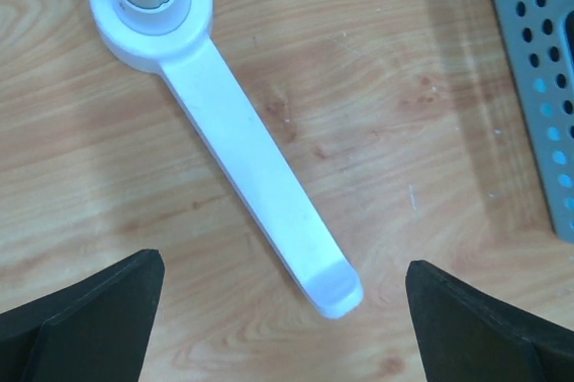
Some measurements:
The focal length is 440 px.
1. How far left/right must the TCP travel to sit in line with the basket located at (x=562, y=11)? Round it.
right 14 centimetres
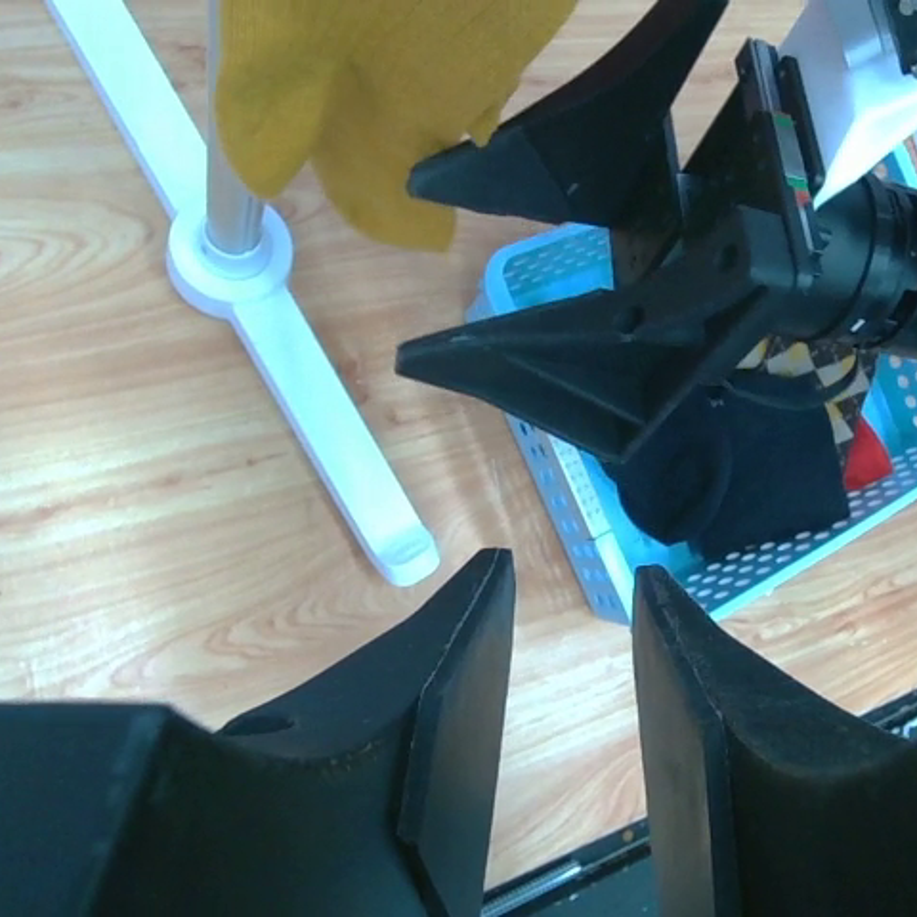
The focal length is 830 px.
2. How far left/right must the TCP travel to sit in line with the yellow fabric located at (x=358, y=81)? Round it.
left 6 centimetres
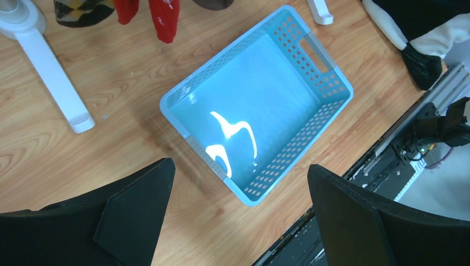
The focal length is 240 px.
3. How far left/right must the TCP travel to sit in line with the basket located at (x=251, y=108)? Round it.
right 2 centimetres
